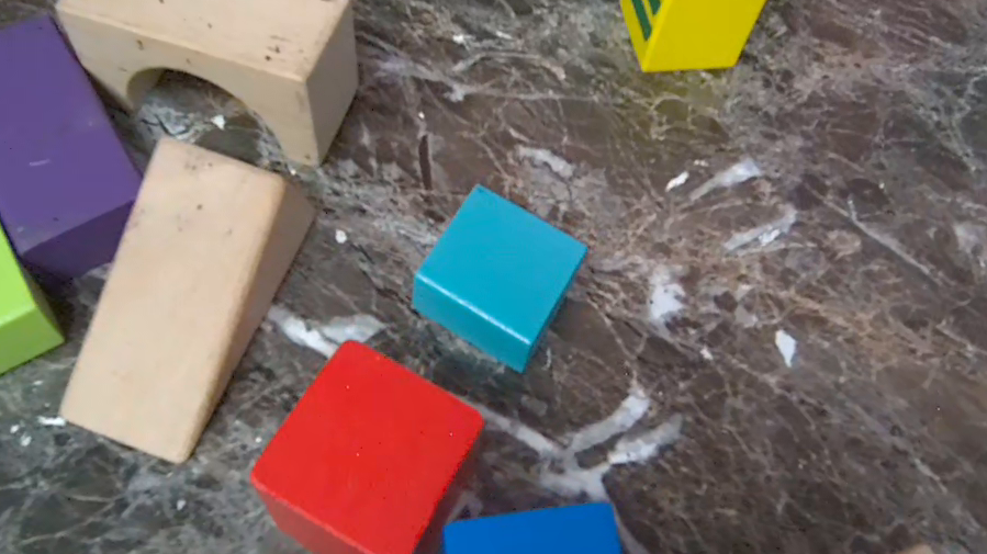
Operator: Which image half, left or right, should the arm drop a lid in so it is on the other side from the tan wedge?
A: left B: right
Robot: B
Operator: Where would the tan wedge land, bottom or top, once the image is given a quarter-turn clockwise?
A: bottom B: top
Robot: B
